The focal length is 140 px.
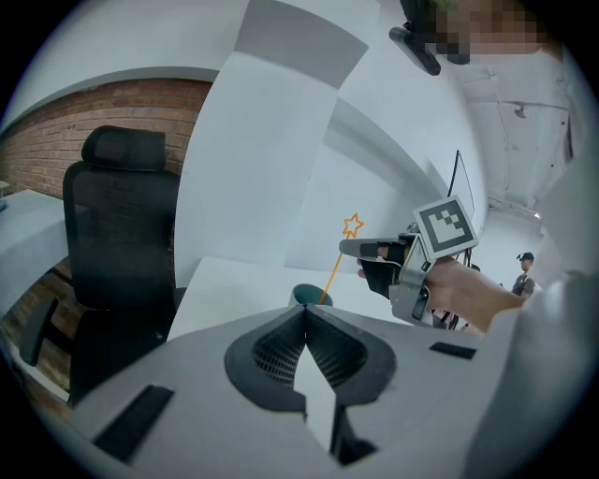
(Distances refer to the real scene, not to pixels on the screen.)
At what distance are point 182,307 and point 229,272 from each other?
183 mm

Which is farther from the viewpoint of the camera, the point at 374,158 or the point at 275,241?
the point at 374,158

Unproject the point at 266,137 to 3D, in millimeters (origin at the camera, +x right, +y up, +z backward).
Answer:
(-107, 305, -378)

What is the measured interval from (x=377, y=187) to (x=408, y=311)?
0.82 m

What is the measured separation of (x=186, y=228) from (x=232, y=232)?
158 millimetres

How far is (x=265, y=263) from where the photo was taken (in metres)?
0.52

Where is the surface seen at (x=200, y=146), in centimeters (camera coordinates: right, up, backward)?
(-30.0, 27.1, -32.8)

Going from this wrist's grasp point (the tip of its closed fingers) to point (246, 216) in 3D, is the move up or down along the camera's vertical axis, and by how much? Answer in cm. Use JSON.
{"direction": "up", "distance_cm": 11.9}

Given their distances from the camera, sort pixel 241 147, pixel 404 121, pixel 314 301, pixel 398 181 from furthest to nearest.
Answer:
pixel 398 181 > pixel 404 121 > pixel 241 147 > pixel 314 301

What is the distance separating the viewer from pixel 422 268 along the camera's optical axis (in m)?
0.13

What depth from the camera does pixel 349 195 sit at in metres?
0.74

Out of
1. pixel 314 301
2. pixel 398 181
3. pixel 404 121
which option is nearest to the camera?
pixel 314 301

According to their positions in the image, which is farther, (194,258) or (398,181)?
(398,181)

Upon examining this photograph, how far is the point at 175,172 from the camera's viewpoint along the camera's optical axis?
0.45 metres

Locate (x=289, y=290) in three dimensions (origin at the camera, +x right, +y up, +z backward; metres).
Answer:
(-0.035, -0.170, -0.425)

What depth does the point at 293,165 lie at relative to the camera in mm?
432

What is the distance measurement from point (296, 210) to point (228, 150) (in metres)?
0.29

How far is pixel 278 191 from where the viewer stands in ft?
1.47

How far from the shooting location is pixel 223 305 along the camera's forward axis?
0.28 meters

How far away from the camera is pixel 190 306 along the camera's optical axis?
238 mm

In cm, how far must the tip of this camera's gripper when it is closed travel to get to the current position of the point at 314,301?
18.8

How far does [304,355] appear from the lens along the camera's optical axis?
22.8 centimetres

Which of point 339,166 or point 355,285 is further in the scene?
point 339,166

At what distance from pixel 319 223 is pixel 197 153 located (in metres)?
0.61

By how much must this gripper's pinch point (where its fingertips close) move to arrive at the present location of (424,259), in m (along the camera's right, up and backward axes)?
(0.129, 0.028, -0.016)

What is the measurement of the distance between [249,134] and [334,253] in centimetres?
73.6

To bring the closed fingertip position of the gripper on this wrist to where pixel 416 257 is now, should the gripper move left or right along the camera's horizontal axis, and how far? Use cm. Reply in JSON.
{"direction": "right", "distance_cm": 12.2}
